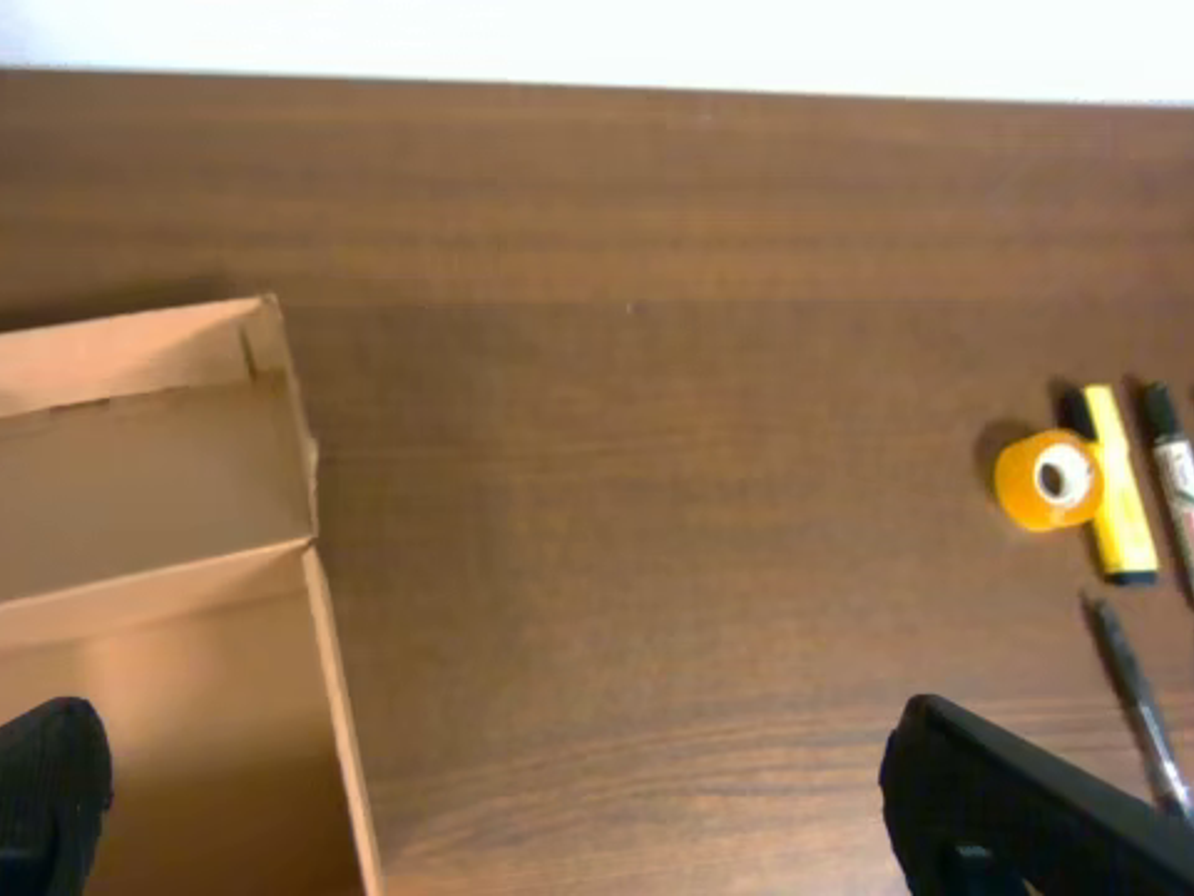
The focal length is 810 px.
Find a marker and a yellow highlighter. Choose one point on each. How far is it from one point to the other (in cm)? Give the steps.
Marker: at (1172, 451), depth ≈ 47.5 cm
Yellow highlighter: at (1090, 414), depth ≈ 47.2 cm
Offset in the image plane ≈ 5.6 cm
Depth offset = 47.5 - 47.2 = 0.3 cm
Distance = √(offset in the image plane² + depth offset²) = √(5.6² + 0.3²) = 5.6 cm
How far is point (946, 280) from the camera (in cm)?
50.1
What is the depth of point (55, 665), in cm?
36.3
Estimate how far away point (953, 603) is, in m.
0.440
